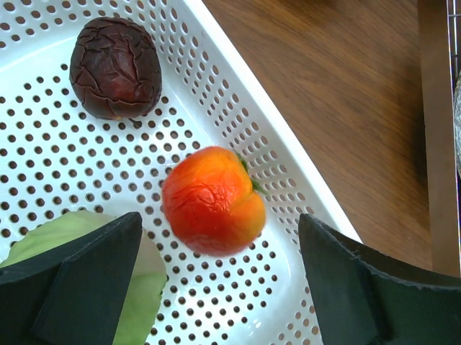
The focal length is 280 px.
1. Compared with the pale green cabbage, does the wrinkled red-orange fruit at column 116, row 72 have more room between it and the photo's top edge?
no
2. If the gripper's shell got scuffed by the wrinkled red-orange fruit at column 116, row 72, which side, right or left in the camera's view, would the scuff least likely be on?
right
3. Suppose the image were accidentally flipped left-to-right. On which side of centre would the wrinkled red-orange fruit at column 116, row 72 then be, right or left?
right
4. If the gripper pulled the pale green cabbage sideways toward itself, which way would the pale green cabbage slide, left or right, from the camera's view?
right
